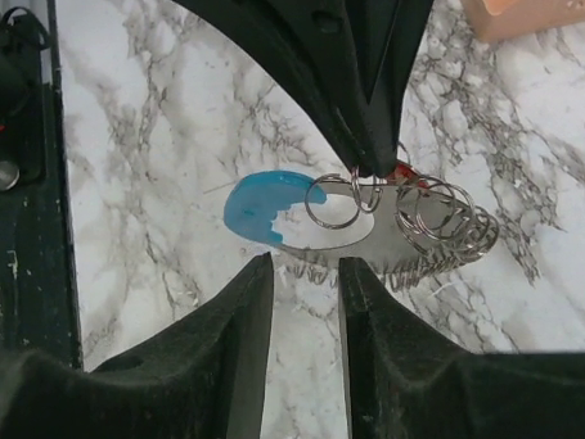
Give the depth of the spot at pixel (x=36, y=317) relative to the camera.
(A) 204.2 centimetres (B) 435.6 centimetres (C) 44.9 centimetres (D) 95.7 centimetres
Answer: C
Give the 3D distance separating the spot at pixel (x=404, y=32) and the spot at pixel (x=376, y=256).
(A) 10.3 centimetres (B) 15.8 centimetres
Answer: A
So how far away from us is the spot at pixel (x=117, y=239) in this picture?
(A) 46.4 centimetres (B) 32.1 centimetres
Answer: A
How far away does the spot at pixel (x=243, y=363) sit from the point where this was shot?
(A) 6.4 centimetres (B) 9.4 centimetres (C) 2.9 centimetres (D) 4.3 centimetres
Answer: B
